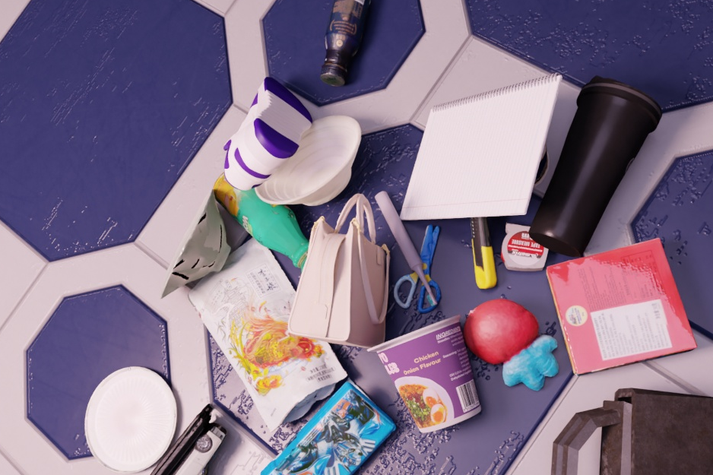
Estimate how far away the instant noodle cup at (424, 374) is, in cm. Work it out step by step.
Edge pixels: (413, 331), (451, 426)
Actual size across the view ~ 13.0 cm
Size in the image = sqrt((451 - 413)**2 + (426 - 331)**2) = 102 px
Focal length ~ 700 px
Distance = focal length * actual size / size in the image = 700 * 13.0 / 102 = 89.2 cm
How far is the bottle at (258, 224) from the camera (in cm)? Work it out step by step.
Edge pixels: (213, 185), (307, 247)
Actual size across the view ~ 16.6 cm
Size in the image = sqrt((307 - 213)**2 + (247 - 185)**2) = 113 px
Distance = focal length * actual size / size in the image = 700 * 16.6 / 113 = 102.8 cm
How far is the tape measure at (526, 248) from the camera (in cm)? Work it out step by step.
Edge pixels: (524, 225), (524, 271)
Actual size across the view ~ 6.1 cm
Size in the image = 271 - 225 = 46 px
Distance = focal length * actual size / size in the image = 700 * 6.1 / 46 = 92.8 cm
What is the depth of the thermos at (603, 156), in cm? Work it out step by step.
Edge pixels: (629, 86), (539, 244)
Actual size across the view ~ 23.2 cm
Size in the image = sqrt((629 - 539)**2 + (244 - 86)**2) = 182 px
Distance = focal length * actual size / size in the image = 700 * 23.2 / 182 = 89.2 cm
